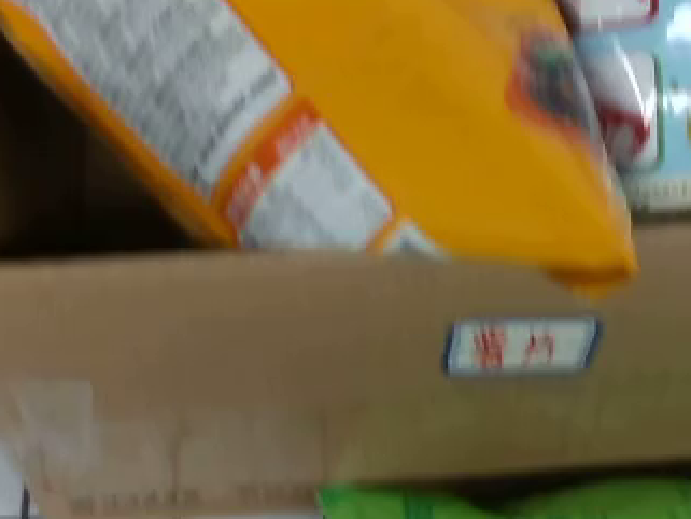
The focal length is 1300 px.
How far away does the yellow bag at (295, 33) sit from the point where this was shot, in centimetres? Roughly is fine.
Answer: Approximately 29 cm
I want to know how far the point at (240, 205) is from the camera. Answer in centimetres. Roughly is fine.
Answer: Approximately 30 cm
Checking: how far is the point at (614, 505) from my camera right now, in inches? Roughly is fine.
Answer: Approximately 14 in
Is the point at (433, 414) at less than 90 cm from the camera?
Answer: Yes
